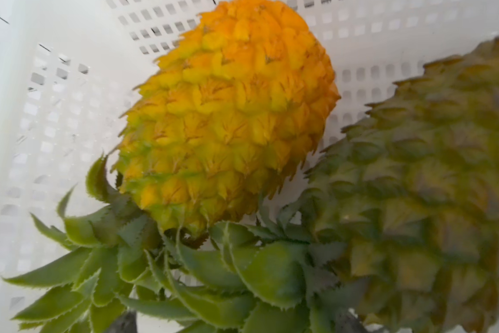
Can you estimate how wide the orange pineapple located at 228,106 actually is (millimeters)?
Somewhere near 125 millimeters.

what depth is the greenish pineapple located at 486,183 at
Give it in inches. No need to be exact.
I'd estimate 4 inches.

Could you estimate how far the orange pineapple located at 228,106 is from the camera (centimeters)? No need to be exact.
14 centimeters, roughly.

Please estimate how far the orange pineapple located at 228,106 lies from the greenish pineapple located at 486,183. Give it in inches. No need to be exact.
I get 4 inches.

